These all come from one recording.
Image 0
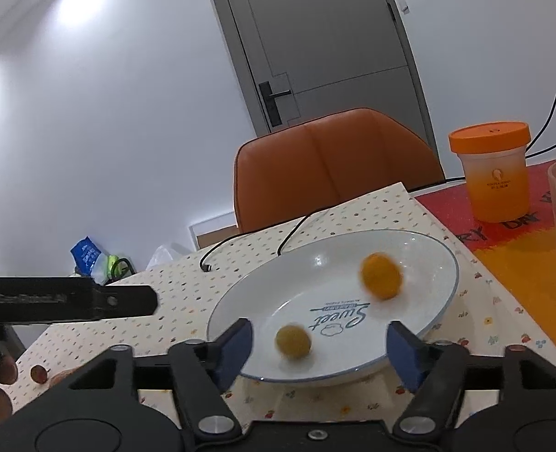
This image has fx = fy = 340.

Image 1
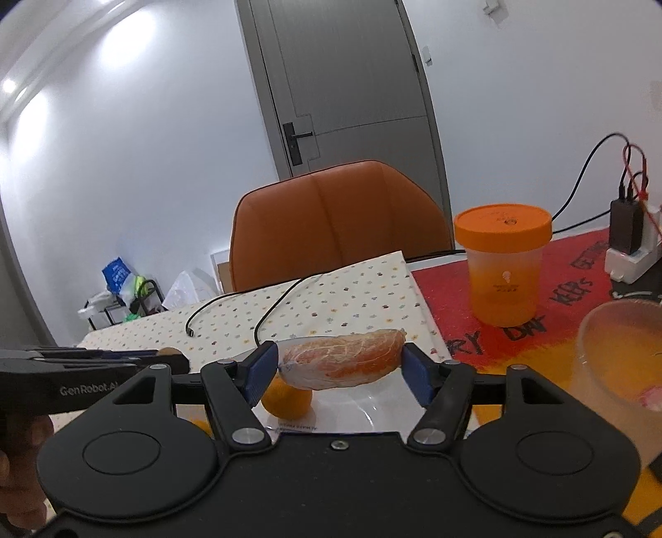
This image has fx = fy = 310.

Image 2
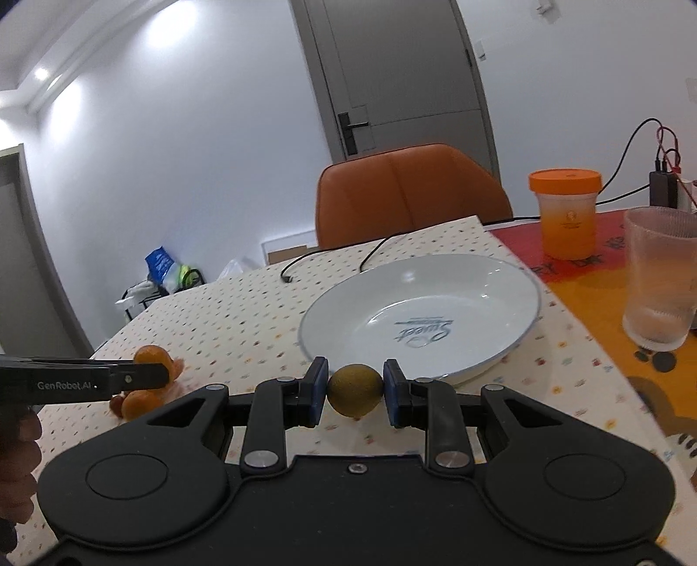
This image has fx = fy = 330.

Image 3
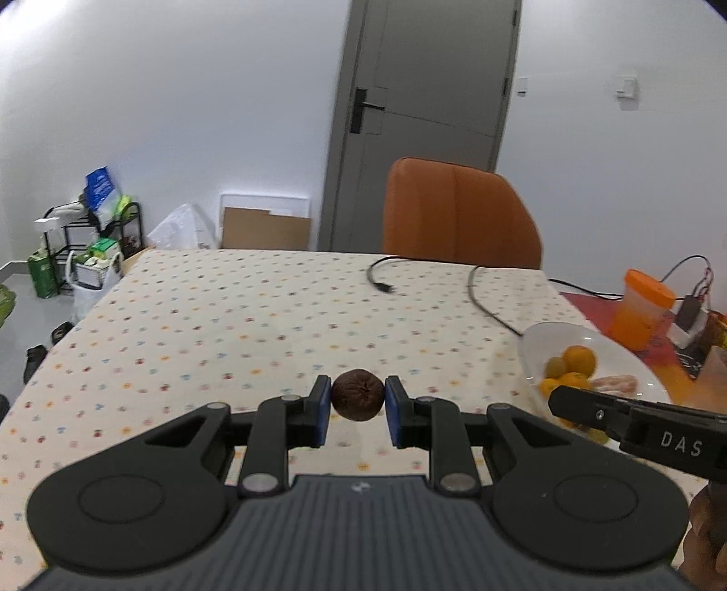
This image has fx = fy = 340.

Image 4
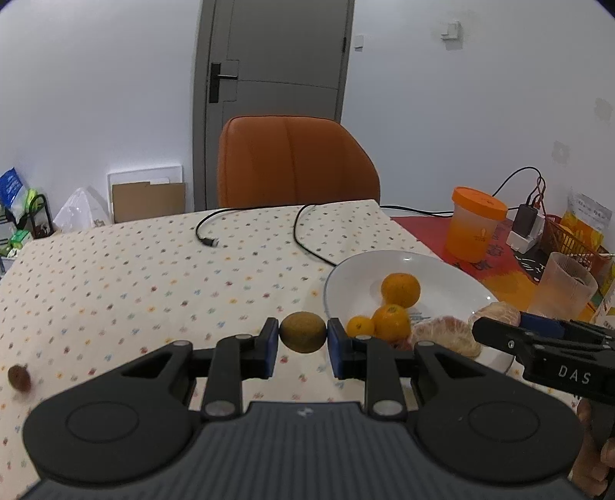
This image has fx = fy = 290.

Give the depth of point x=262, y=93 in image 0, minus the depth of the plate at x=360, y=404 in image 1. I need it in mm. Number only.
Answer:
1438
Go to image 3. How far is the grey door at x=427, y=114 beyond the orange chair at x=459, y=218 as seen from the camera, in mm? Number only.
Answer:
740
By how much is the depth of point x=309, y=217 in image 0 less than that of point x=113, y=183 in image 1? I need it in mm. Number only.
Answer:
940
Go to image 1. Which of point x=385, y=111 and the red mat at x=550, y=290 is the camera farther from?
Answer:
point x=385, y=111
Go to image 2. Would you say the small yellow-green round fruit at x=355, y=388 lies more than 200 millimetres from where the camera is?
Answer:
nope
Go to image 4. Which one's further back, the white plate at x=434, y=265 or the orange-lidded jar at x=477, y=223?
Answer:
orange-lidded jar
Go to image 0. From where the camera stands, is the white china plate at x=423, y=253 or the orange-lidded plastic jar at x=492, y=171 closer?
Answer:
white china plate
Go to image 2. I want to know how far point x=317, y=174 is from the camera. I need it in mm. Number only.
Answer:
1706
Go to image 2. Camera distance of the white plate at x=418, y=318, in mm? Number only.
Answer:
307
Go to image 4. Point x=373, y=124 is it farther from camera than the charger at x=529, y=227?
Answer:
yep
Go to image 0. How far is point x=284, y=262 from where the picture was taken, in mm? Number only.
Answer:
356
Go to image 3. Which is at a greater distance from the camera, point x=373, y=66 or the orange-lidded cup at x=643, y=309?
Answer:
point x=373, y=66
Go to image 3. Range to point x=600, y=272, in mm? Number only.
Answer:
962
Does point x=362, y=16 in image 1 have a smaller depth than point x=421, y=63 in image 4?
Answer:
nope
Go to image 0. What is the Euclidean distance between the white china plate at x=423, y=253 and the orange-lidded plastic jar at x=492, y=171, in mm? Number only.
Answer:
147
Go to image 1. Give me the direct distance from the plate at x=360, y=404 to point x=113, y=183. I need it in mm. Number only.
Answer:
2082
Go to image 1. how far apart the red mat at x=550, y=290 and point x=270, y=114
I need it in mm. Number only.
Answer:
1558
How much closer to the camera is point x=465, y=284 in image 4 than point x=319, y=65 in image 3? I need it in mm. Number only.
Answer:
991
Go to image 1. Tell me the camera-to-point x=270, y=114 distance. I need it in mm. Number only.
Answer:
1452
